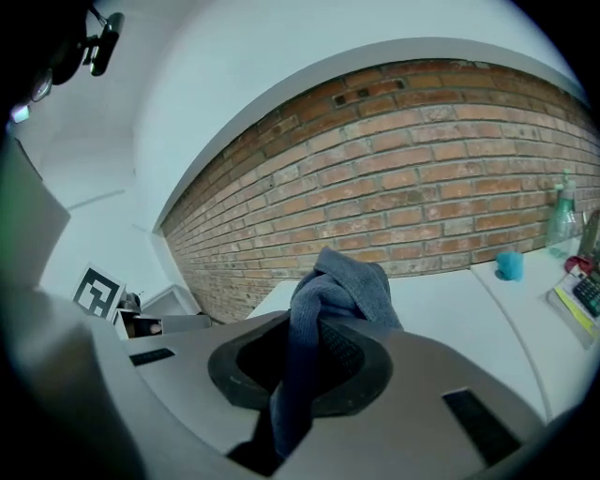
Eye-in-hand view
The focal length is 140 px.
- lens-to-cloth located at (331, 298) distance (millimeters): 96
- the point at (334, 265) observed depth (millimeters): 111
- distance from the point at (389, 202) to the cloth located at (331, 298) (millimeters): 419
- distance from camera to the point at (278, 130) (millimeters): 450
- the point at (412, 197) or the point at (220, 183) nearer camera: point at (412, 197)
